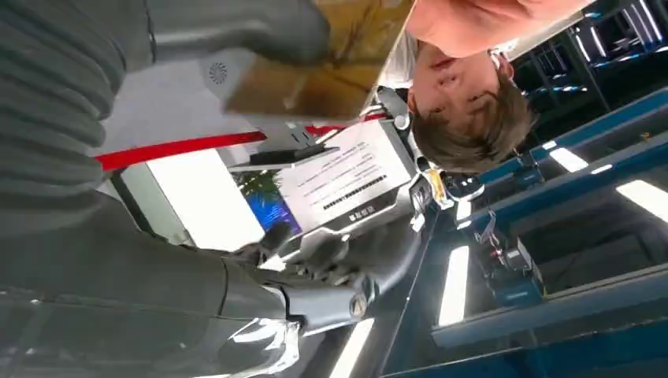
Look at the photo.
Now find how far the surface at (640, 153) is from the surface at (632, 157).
0.06 meters
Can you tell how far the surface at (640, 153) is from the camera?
2.90 meters
